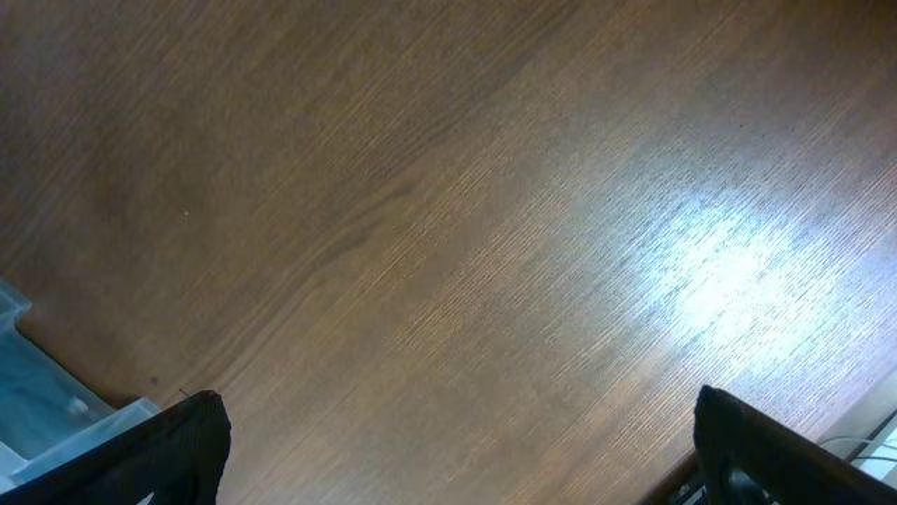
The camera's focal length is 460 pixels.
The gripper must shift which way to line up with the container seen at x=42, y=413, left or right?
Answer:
left
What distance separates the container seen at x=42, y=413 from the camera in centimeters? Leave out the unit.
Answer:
33.8
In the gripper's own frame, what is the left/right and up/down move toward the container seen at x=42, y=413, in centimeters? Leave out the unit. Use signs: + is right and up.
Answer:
[-30.3, -18.0]
